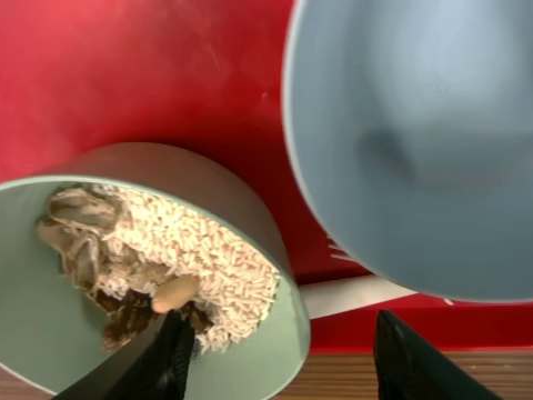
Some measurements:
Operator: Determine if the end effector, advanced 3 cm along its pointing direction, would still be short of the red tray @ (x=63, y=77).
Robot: Yes
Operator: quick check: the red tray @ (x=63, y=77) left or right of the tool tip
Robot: I'd say left.
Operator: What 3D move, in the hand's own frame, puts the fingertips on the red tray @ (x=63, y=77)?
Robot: Move the gripper 7.2 cm to the left, 5.7 cm up and 5.3 cm forward.
